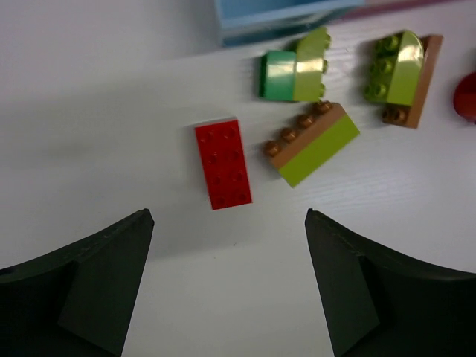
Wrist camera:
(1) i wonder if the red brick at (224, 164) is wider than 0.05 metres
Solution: no
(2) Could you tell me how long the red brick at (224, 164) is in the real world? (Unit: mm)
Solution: approx. 63 millimetres
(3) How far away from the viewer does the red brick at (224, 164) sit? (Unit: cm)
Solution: approx. 20.8 centimetres
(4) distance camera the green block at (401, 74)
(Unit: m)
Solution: approx. 0.199 metres
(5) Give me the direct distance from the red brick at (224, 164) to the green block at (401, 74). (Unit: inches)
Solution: approx. 5.4 inches
